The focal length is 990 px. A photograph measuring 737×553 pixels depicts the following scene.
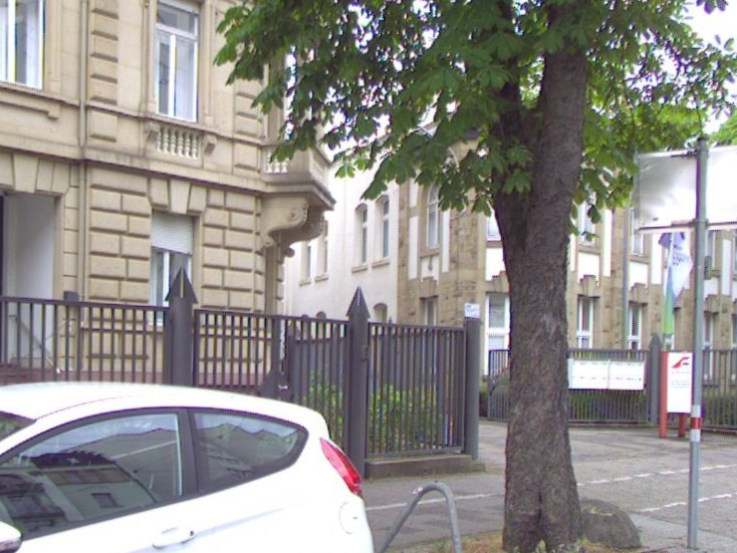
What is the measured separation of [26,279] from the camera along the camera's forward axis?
55.4 ft

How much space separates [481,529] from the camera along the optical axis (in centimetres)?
912

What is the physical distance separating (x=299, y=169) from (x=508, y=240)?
38.5 feet

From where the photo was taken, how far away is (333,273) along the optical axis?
3849 centimetres

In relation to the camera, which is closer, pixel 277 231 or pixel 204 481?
pixel 204 481

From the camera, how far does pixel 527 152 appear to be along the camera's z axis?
26.9 feet

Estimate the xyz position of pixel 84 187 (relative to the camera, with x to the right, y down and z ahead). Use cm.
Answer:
(-479, -147, 1635)

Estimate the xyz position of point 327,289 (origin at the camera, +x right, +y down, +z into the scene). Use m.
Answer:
(-1.69, 0.47, 39.08)

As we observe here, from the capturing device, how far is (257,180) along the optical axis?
63.0 feet

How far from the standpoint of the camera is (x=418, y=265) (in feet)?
104

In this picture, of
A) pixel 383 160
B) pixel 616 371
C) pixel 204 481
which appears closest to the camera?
pixel 204 481

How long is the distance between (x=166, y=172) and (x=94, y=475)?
43.7 ft

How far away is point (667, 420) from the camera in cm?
2181

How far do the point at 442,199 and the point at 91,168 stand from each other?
980cm

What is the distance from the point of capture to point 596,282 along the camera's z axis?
29894mm

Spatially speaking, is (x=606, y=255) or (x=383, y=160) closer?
(x=383, y=160)

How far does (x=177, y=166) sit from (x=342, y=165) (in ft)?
21.6

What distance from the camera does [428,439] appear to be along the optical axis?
14.7 meters

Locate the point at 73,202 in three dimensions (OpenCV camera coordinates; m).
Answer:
(-4.96, -1.23, 16.22)

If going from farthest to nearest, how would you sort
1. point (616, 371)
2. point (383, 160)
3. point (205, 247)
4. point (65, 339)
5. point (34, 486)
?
point (616, 371)
point (205, 247)
point (65, 339)
point (383, 160)
point (34, 486)

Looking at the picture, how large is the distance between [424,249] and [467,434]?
1700 cm

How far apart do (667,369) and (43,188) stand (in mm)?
13346
